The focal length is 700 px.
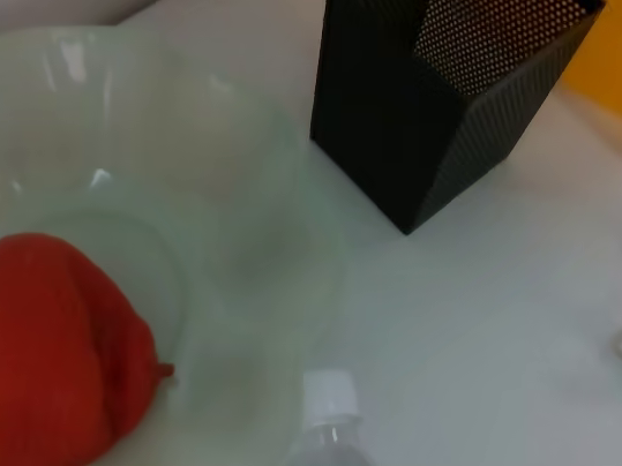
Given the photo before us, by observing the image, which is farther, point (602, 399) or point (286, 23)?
point (286, 23)

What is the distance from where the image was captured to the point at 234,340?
0.953 feet

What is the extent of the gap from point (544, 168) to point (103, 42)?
8.57 inches

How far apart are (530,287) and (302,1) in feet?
0.64

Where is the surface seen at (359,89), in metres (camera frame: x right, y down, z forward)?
(0.019, -0.058, 0.281)

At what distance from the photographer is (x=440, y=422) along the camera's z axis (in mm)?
296

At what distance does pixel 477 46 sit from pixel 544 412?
16.1 centimetres

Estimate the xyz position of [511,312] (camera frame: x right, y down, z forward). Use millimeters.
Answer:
(90, 36, 320)

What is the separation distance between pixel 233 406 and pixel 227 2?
225mm

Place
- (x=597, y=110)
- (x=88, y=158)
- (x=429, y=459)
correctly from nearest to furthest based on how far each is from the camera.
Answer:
(x=429, y=459) < (x=88, y=158) < (x=597, y=110)

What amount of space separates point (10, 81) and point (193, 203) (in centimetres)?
9.3

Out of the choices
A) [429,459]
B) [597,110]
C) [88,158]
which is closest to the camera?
[429,459]

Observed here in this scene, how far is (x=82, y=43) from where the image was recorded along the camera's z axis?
302 millimetres

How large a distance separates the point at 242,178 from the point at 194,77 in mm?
49

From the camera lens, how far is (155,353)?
0.28 m

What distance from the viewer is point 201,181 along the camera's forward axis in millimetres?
317

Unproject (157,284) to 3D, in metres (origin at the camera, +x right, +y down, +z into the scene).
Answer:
(-0.068, 0.023, 0.310)

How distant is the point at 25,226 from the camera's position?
0.32 meters

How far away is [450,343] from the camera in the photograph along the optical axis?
0.31 meters

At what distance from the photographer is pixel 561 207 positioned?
1.134ft

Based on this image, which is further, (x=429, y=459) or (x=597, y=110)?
(x=597, y=110)

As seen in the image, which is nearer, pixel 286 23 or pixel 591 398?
pixel 591 398

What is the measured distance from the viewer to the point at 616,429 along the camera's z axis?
301 millimetres
